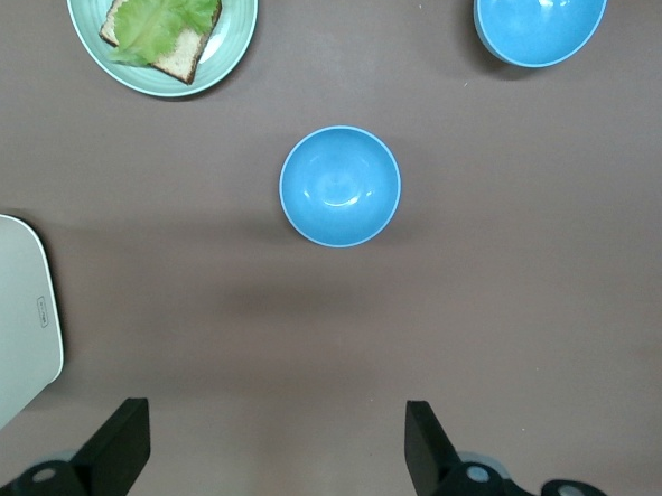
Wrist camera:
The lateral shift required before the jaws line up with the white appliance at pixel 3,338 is 30.7 centimeters left.
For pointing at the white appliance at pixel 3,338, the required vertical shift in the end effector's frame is down.
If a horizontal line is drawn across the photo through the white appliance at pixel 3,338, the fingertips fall below it.
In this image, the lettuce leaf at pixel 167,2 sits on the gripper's left.
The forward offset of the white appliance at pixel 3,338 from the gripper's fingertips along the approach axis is 28.0 centimeters.
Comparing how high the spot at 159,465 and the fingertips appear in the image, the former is lower.
